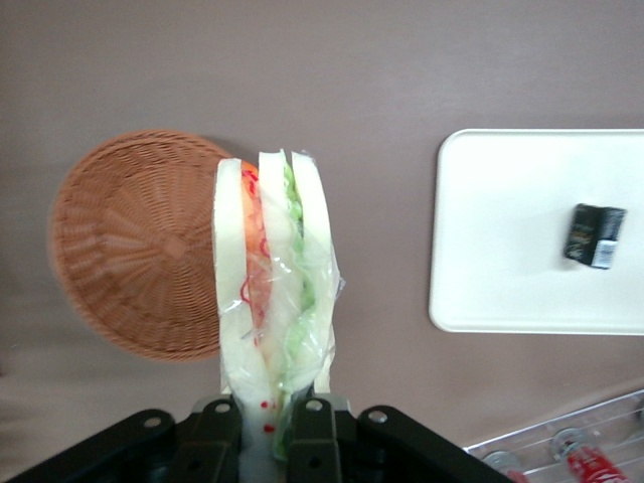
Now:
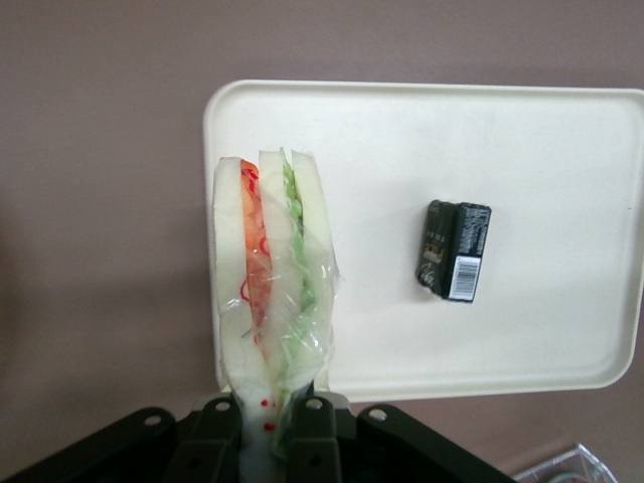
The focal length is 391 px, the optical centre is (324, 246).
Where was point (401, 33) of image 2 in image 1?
[566, 96]
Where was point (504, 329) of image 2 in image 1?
[623, 291]
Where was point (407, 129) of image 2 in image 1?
[565, 157]
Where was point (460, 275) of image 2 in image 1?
[602, 251]
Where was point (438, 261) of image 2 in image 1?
[586, 242]
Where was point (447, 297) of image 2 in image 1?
[590, 265]
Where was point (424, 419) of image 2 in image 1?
[560, 349]
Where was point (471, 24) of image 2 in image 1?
[616, 87]
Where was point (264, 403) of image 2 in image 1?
moved
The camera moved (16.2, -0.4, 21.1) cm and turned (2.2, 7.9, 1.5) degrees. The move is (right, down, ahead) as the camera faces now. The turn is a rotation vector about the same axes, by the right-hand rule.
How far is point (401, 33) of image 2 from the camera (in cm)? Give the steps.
Same point in image 1: (566, 96)
Lens distortion: small
Corrected for the turn = (566, 96) rotated by (-2.2, -7.9, -1.5) degrees = (491, 118)
Disparity in x = 491 - 401 = 90 px
Pixels from centre = 491 - 324 = 167 px
Depth = (focal length × move right - pixels from centre × move ahead) / disparity = (391 × 16.2 - 167 × 21.1) / 90 = (6334.2 - 3523.7) / 90 = 2810.5 / 90 = 31.2 cm
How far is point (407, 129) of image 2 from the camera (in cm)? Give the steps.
Same point in image 1: (565, 157)
Lens distortion: small
Corrected for the turn = (565, 157) rotated by (-2.2, -7.9, -1.5) degrees = (493, 173)
Disparity in x = 493 - 407 = 86 px
Pixels from centre = 493 - 324 = 169 px
Depth = (focal length × move right - pixels from centre × move ahead) / disparity = (391 × 16.2 - 169 × 21.1) / 86 = (6334.2 - 3565.9) / 86 = 2768.3 / 86 = 32.2 cm
